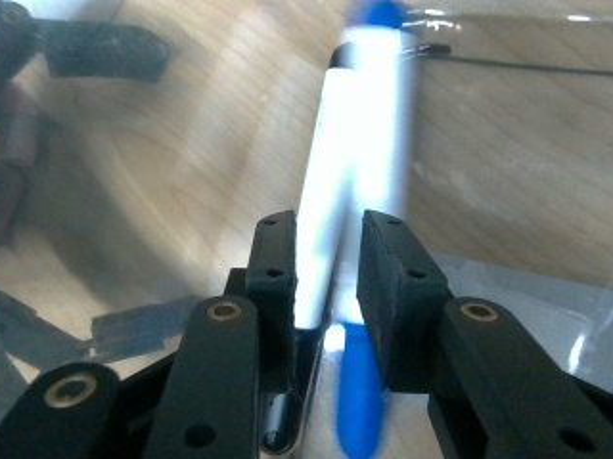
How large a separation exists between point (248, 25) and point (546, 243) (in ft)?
0.41

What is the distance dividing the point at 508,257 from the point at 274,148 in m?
0.09

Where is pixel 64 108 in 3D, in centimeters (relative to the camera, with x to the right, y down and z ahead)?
(-10.6, -5.3, 17.7)

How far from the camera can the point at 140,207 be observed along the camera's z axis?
17.2cm

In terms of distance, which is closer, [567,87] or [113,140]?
[567,87]

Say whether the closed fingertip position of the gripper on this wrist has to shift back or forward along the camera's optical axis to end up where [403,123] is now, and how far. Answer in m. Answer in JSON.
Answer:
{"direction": "forward", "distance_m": 0.025}

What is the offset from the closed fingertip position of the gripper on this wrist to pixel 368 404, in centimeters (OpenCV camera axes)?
(1.5, 4.6, 1.4)

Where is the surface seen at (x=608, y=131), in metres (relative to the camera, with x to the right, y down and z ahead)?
(0.086, -0.028, 0.122)

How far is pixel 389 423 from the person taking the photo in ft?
0.47

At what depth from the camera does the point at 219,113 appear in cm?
15.8

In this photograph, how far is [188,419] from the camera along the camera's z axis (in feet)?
0.16

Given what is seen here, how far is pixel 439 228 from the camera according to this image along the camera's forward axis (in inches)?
5.37

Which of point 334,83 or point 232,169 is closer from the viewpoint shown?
point 334,83

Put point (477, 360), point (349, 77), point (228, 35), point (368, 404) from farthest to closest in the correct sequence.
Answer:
point (228, 35) > point (368, 404) > point (349, 77) > point (477, 360)

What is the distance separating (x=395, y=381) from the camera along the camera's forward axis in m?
0.08

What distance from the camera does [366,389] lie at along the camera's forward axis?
12.3 cm

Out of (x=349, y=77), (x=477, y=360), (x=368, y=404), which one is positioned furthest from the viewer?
(x=368, y=404)

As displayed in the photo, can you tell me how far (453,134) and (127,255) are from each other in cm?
13.6

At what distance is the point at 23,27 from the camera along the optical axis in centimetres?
13.2

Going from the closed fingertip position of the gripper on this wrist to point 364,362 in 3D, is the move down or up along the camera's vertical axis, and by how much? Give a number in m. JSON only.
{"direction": "down", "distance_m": 0.032}

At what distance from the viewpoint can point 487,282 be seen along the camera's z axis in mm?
133

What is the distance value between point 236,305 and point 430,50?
107 mm

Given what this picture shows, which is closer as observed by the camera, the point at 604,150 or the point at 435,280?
the point at 435,280

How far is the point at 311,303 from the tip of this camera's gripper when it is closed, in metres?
0.01

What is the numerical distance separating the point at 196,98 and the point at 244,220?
5.2cm

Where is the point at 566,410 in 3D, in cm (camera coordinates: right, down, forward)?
(3.1, 2.2, 5.1)
